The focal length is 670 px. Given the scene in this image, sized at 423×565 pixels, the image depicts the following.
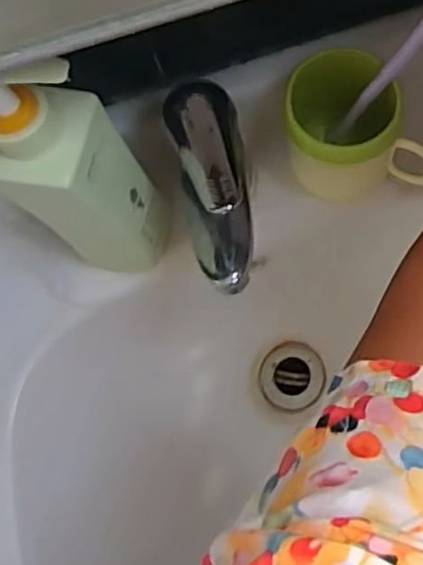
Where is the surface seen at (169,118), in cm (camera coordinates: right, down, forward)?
(-2.7, -10.7, 43.4)

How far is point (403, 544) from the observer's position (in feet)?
0.68

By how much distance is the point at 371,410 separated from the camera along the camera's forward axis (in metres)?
0.25

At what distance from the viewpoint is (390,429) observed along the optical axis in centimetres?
23.6

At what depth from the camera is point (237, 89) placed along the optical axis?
0.52 metres

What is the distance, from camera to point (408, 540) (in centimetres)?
20.7

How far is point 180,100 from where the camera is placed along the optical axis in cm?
43.1

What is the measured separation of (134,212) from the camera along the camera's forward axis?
1.541ft

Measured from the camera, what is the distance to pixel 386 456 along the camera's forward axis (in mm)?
229

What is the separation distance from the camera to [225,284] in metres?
0.43

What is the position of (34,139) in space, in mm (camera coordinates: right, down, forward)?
(-91, -77, 363)
